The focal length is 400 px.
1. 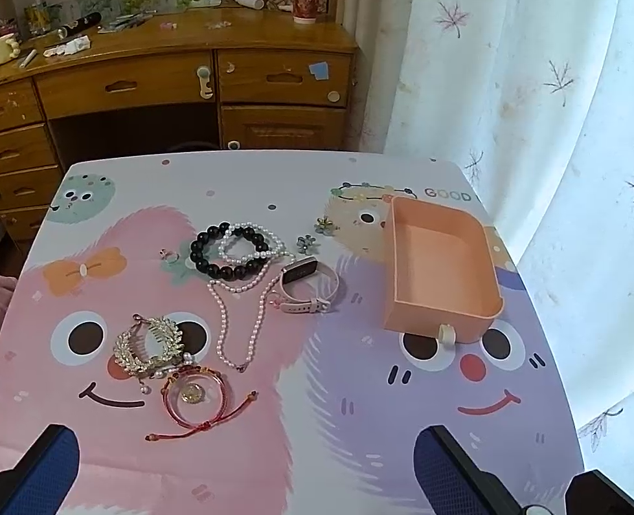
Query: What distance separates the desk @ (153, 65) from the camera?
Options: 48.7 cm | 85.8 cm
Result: 85.8 cm
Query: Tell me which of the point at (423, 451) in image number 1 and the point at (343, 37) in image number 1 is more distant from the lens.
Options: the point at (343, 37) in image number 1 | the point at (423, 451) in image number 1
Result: the point at (343, 37) in image number 1
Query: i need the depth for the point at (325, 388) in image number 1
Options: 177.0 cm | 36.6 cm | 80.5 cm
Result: 36.6 cm
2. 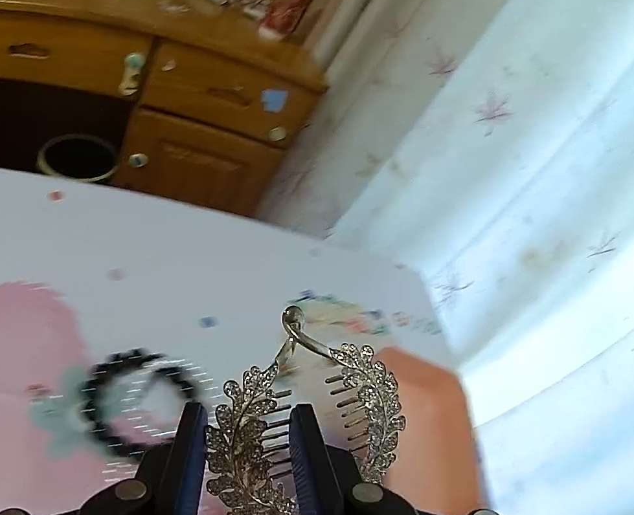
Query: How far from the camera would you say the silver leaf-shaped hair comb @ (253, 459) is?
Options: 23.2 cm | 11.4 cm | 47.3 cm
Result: 11.4 cm
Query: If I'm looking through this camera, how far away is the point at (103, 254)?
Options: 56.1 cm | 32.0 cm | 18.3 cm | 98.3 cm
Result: 32.0 cm
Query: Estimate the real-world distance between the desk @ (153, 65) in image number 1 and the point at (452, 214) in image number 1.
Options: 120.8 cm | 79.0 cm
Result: 79.0 cm
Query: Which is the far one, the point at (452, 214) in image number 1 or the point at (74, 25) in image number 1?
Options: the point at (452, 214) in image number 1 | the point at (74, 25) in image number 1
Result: the point at (74, 25) in image number 1
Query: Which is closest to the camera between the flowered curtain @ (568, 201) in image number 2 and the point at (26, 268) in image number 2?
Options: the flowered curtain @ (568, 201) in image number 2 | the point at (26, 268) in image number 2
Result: the point at (26, 268) in image number 2
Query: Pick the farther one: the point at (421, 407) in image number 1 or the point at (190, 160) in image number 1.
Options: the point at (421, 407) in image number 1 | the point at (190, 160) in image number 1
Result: the point at (190, 160) in image number 1
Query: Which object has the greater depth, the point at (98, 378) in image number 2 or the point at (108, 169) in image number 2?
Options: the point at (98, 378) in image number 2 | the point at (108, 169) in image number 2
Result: the point at (108, 169) in image number 2
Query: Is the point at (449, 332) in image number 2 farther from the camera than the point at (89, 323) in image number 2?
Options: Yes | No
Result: Yes
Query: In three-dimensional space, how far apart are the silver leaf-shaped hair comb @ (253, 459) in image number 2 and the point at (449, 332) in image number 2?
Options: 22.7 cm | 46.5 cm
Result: 46.5 cm
